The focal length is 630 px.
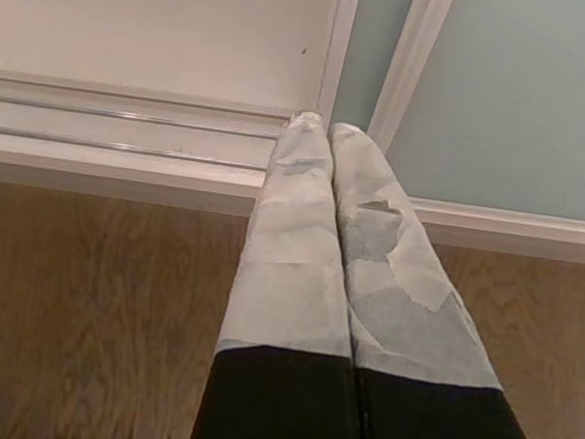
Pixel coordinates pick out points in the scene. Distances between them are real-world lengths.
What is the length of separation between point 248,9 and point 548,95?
1.290ft

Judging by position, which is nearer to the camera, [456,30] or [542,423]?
[456,30]

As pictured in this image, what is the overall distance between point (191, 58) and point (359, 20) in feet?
0.990

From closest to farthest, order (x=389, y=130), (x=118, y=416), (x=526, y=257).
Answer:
(x=389, y=130)
(x=118, y=416)
(x=526, y=257)

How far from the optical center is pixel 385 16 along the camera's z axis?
0.445 m

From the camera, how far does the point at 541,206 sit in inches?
24.93

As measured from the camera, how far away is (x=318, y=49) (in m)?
0.721

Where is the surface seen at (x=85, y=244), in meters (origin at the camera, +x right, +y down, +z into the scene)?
(-0.229, 0.027, 0.697)

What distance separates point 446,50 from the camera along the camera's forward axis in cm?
43.3

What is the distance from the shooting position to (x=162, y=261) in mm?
698

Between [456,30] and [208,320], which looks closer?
[456,30]

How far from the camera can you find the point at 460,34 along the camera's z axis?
0.417m

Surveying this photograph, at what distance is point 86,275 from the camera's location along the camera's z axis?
686 mm

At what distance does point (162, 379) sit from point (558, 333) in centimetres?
42.6

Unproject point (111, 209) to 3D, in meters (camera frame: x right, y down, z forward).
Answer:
(-0.206, -0.012, 0.714)

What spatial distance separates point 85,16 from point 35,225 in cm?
24.9

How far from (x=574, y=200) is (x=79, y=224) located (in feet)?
1.696

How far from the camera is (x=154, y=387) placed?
652 mm

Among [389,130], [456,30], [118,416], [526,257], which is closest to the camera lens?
[456,30]

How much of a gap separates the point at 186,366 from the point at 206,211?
0.172 meters

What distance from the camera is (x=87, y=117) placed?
67.8 centimetres

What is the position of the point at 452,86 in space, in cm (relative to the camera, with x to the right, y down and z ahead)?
(11.9, -9.9, 47.1)
